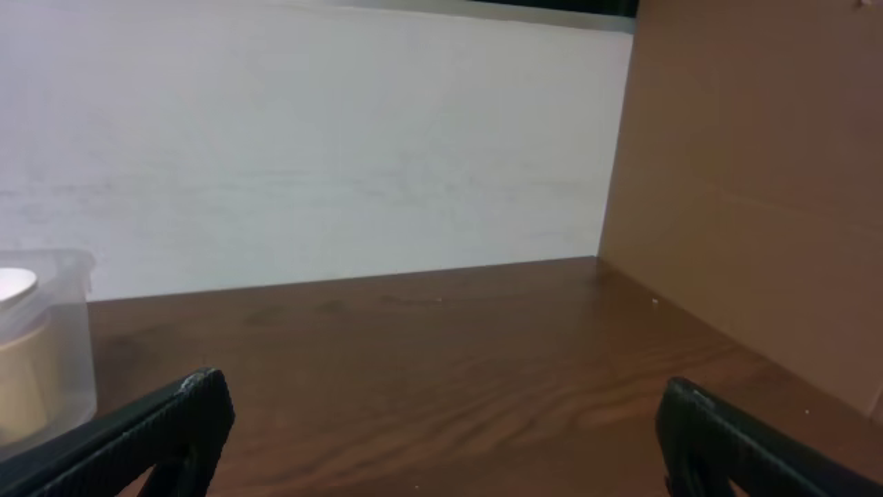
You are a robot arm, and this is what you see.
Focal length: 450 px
How far ahead of your fingertips is the container at pixel (47, 372), counting only the way the gripper faces? I need it in centimeters. Just the number.
17.1

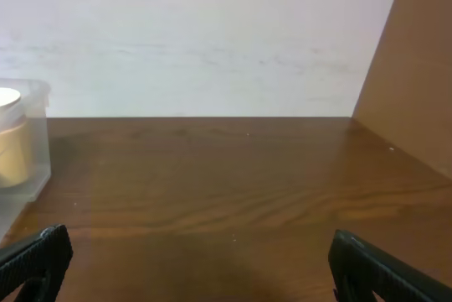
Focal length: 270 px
How far ahead of your fingertips is the yellow cup at pixel (9, 169), counting only the way the gripper faces? I need it in centimeters. Just the number.
18.1

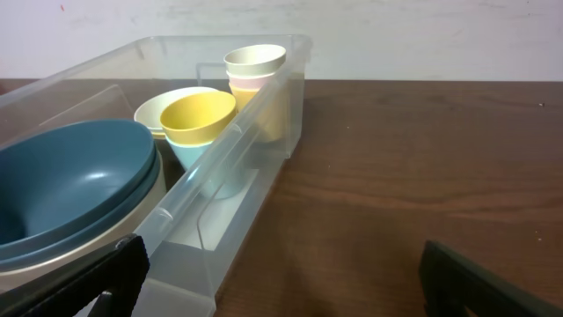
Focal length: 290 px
How far ahead of your fingertips is the blue bowl at pixel (73, 170), counting only the way the gripper faces? I need it in centimeters. Just the number.
20.1

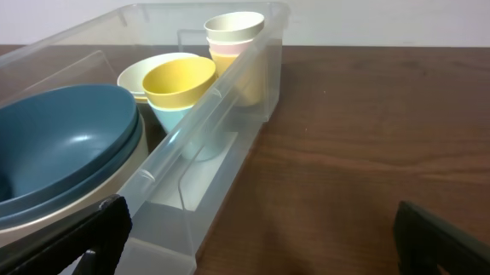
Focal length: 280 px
How far ahead of your fingertips is the yellow cup at pixel (179, 80), counting only the way the gripper faces? I need it in centimeters. Just the number.
21.1

